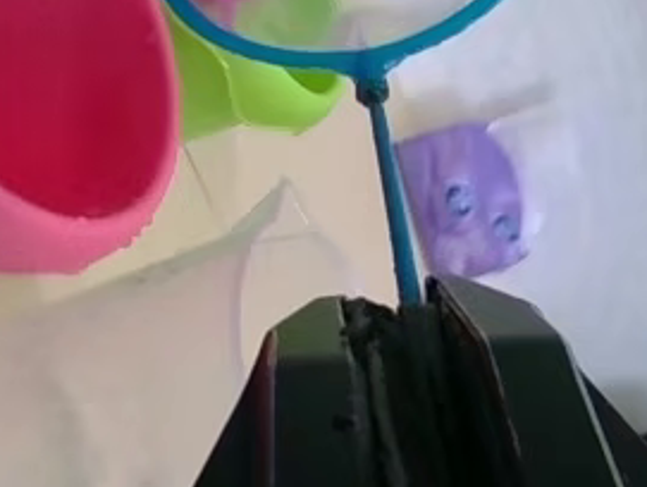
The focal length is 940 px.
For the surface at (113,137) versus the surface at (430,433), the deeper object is the surface at (113,137).
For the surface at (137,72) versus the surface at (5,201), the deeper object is the surface at (137,72).
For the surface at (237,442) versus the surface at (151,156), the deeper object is the surface at (151,156).
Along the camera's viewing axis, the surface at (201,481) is 0.067 metres out.
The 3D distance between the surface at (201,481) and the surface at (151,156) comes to 0.150 metres.
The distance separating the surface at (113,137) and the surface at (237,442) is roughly 0.159 metres.
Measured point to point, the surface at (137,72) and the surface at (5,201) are 0.060 metres apart.
